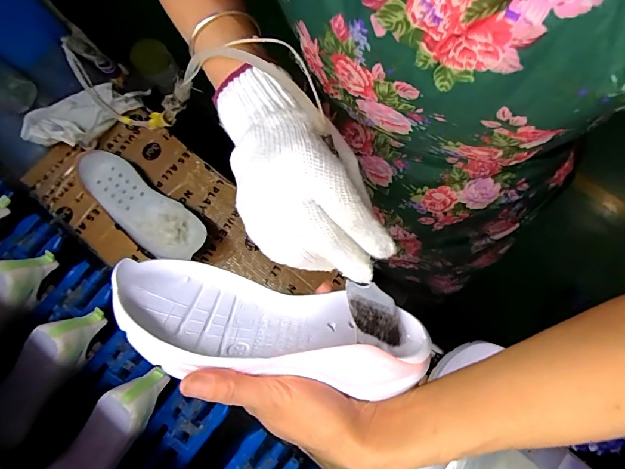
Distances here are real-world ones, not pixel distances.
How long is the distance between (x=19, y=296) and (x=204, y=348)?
509 mm

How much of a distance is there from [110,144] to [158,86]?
16.5 centimetres

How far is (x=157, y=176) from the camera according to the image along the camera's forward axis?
66.1cm

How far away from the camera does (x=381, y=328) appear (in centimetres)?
28.0

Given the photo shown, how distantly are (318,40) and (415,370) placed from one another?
228mm

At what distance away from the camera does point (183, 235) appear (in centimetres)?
60.2

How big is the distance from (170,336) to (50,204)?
21.69 inches

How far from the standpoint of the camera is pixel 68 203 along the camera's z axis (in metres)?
0.664

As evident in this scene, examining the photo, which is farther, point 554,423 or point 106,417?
point 106,417

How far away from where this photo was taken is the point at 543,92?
0.536ft

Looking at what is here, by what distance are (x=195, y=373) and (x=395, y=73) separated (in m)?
0.209

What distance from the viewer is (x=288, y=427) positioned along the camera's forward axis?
22.5 centimetres

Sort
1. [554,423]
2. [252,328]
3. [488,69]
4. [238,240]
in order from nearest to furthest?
[488,69] → [554,423] → [252,328] → [238,240]

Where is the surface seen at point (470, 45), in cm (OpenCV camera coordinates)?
(7.3, -8.7, 16.4)

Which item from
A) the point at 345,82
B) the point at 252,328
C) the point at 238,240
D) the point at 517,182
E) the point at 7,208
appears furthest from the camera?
the point at 7,208

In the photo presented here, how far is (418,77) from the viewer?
0.190 metres

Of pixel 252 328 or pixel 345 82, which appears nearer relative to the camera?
pixel 345 82

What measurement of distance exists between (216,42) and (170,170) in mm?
413

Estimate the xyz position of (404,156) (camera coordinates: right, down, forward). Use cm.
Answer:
(8.6, -7.3, 33.4)

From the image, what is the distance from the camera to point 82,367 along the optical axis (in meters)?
0.601

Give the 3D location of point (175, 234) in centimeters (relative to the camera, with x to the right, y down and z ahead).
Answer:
(-20.9, 0.0, 58.8)

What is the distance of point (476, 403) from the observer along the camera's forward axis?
216 mm

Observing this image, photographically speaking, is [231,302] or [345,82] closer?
[345,82]
